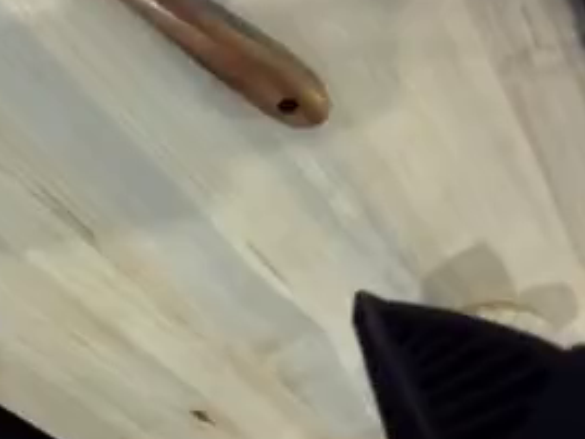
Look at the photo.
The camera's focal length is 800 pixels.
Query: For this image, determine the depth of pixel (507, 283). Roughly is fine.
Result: 48 centimeters
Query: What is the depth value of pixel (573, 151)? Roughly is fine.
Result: 43 centimeters
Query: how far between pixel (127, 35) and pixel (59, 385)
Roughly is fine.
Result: 21 centimeters
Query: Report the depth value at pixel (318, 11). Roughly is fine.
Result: 33 centimeters
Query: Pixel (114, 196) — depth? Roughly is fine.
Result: 36 centimeters
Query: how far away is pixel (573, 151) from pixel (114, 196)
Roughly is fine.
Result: 23 centimeters
